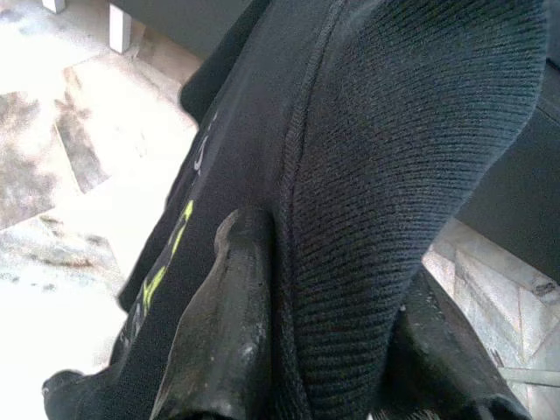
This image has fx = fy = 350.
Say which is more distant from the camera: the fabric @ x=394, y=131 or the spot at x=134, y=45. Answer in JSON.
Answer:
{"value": "spot at x=134, y=45"}
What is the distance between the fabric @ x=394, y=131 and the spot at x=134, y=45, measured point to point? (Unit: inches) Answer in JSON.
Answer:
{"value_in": 42.3}
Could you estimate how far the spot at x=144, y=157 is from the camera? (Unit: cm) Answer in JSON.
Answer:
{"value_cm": 84.3}
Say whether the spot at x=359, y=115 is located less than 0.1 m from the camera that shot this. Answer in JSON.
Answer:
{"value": true}
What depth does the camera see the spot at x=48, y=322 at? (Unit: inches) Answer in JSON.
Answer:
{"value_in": 24.8}
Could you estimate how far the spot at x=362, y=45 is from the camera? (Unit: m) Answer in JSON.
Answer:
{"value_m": 0.073}
